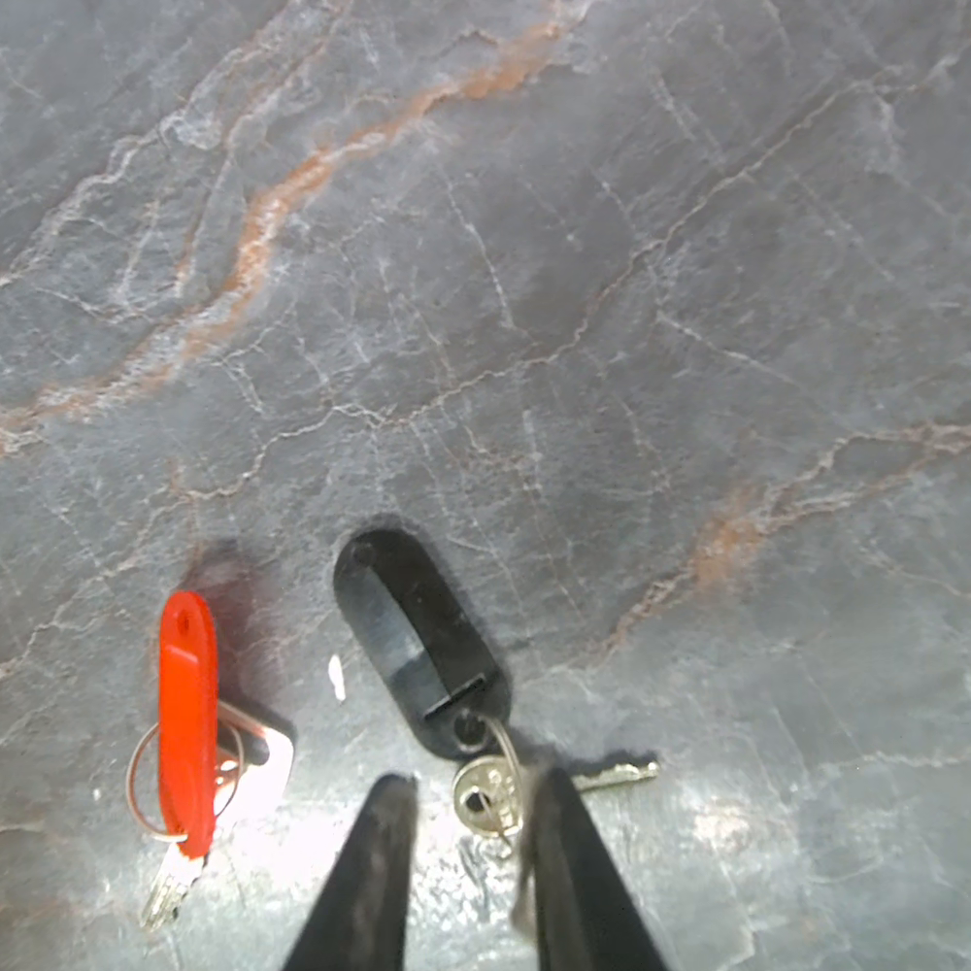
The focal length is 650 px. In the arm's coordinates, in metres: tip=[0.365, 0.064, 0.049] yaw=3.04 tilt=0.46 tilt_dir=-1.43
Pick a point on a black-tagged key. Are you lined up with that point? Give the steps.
Black-tagged key: pixel (417, 642)
Going straight down, the gripper lands at: (497, 680)
Gap right in the picture ≈ -0.017 m
Gap up in the picture ≈ 0.006 m
Picture right, in the arm's axes = (cos(yaw), sin(yaw)) = (cos(3.04), sin(3.04)) = (-0.995, 0.101)
Picture up, in the arm's axes = (-sin(yaw), cos(yaw)) = (-0.101, -0.995)
Move = gap right · picture right + gap up · picture up = -0.017 · (-0.995, 0.101) + 0.006 · (-0.101, -0.995) = (0.016, -0.008) m
Goal = tip + move = (0.365, 0.064) + (0.016, -0.008) = (0.381, 0.056) m
Distance to move = √(0.016² + (-0.008)²) = 0.018 m
Lined up (within 0.02 m)? 0.018 < 0.02, so yes
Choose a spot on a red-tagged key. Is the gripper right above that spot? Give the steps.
Red-tagged key: pixel (186, 712)
Going straight down, the gripper lands at: (497, 680)
Gap right in the picture ≈ -0.061 m
Gap up in the picture ≈ -0.006 m
Picture right, in the arm's axes = (cos(yaw), sin(yaw)) = (cos(3.04), sin(3.04)) = (-0.995, 0.101)
Picture up, in the arm's axes = (-sin(yaw), cos(yaw)) = (-0.101, -0.995)
Move = gap right · picture right + gap up · picture up = -0.061 · (-0.995, 0.101) + (-0.006) · (-0.101, -0.995) = (0.061, 0.000) m
Goal = tip + move = (0.365, 0.064) + (0.061, 0.000) = (0.426, 0.064) m
Distance to move = √(0.061² + 0.000²) = 0.061 m
Lined up (within 0.02 m)? 0.061 ≥ 0.02, so no
